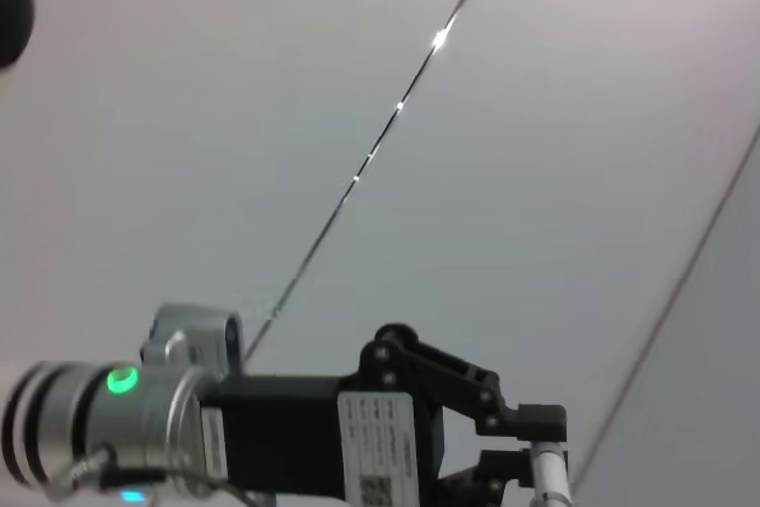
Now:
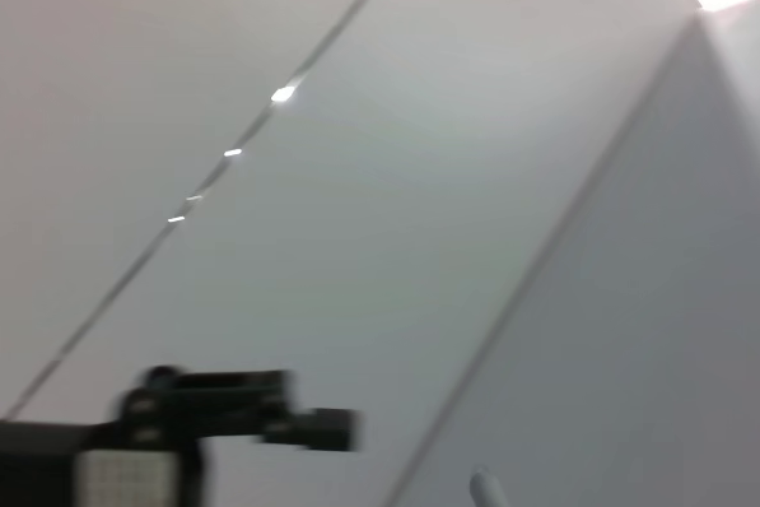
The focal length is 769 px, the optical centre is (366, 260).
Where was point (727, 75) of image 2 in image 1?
out of view
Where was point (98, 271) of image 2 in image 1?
[285, 231]
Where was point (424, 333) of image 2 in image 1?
[602, 269]
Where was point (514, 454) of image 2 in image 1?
[708, 386]
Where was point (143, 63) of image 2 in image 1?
[308, 30]
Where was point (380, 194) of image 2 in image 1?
[546, 131]
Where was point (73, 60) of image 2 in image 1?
[246, 36]
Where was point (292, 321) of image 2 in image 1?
[466, 266]
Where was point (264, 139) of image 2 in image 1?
[426, 89]
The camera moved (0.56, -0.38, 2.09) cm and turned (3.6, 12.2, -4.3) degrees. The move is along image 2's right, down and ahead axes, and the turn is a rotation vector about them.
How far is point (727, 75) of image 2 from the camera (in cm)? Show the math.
Same point in image 1: out of view, so can't triangulate
Depth by eye ~ 89.6 cm
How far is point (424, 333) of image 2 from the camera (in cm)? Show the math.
Same point in image 1: (602, 269)
Lens distortion: small
With the camera's turn undone = (602, 269) rotated by (-3.6, -12.2, 4.3) degrees = (429, 327)
Shift in y = 327 - 333 = -6 px, too small to triangulate
Depth by eye ~ 82.1 cm
